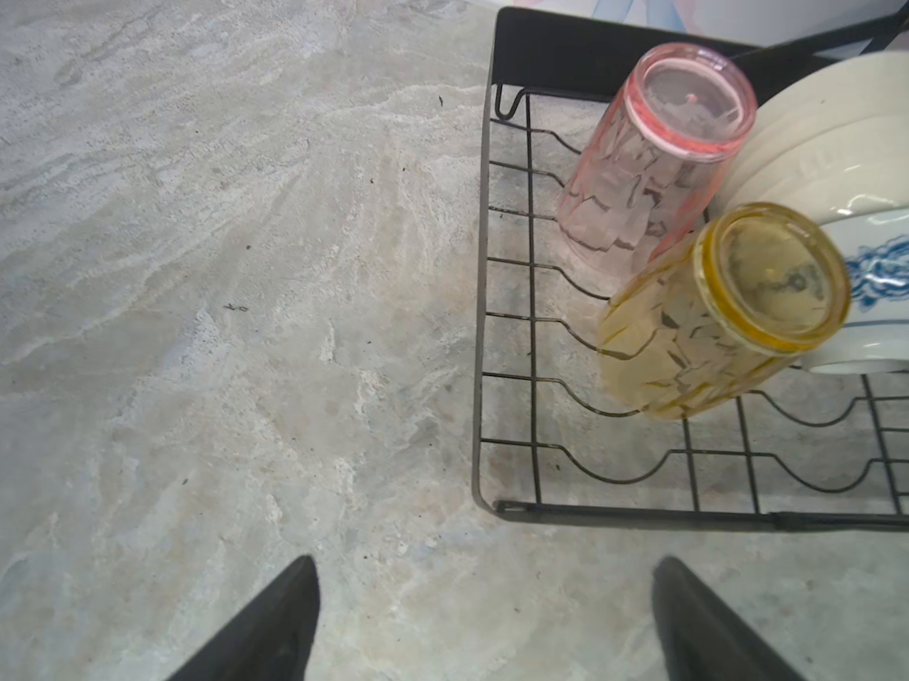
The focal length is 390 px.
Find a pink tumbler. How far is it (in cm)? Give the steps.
Pixel: (679, 118)
Endpoints: (598, 126), (713, 193)
Apparent span = √((713 - 598)² + (193 - 126)²) = 133 px
Real span ≈ 6.9 cm
Depth = focal length · real span / apparent span = 390 · 6.9 / 133 = 20.2 cm
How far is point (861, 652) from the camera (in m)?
0.228
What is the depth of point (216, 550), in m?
0.210
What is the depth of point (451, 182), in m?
0.294
